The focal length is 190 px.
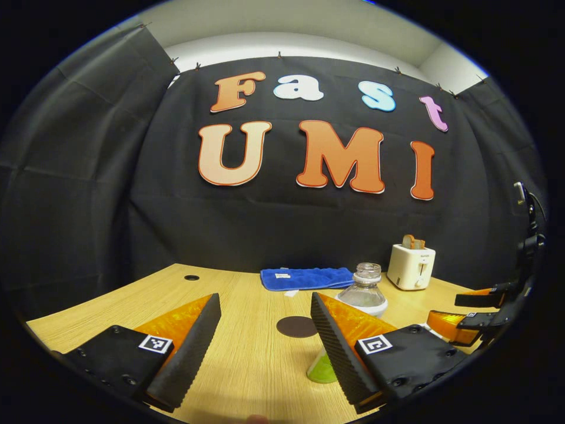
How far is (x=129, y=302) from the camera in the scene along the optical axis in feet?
0.944

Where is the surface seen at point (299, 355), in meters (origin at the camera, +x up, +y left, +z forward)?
(-0.279, -0.039, 0.233)

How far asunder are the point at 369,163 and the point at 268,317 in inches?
27.58

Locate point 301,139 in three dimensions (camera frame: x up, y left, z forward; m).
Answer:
(0.327, -0.082, 0.704)

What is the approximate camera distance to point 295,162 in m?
0.704

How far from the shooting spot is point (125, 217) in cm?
65.9

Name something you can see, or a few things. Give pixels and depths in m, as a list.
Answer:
- round dark coaster [296,327]: 0.338 m
- bottle [363,294]: 0.162 m

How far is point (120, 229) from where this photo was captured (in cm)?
62.6

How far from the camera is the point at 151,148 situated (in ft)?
2.274

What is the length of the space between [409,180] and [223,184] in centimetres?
75.2

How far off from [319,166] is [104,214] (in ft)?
3.050

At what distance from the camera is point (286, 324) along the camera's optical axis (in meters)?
0.347

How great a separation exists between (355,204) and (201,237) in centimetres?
62.7

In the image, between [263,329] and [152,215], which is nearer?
[263,329]

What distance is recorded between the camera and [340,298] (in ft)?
0.574

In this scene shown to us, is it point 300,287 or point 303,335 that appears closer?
point 303,335

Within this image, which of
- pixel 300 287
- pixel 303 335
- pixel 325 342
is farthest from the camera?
pixel 300 287

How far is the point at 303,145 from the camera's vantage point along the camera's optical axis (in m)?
0.704
